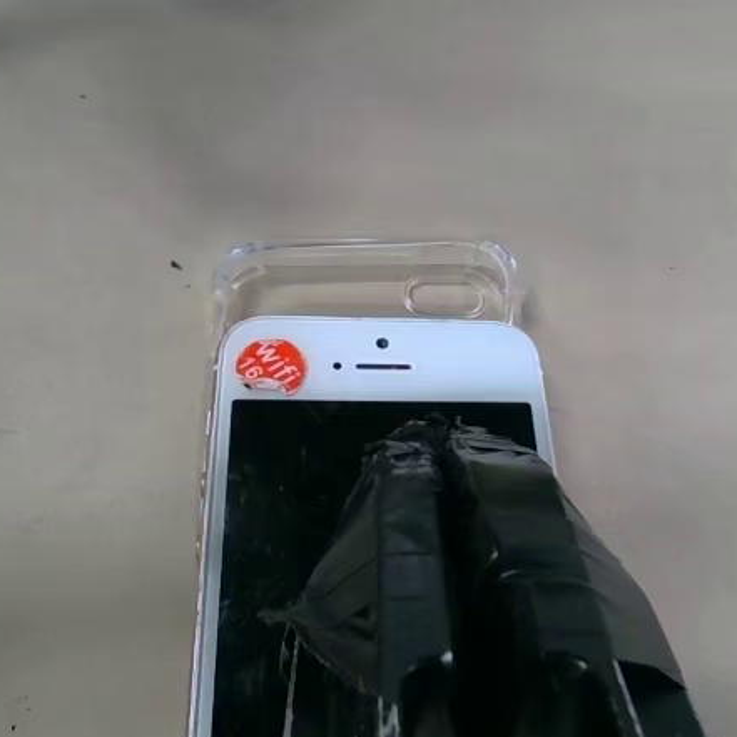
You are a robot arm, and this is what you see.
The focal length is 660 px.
will need to grip the red sticker located at <271, 363>, how wide is it
Report lengths in m.
0.012
How much distance separates the camera from the white smartphone located at <313, 388>? Report lengths in m.
0.113
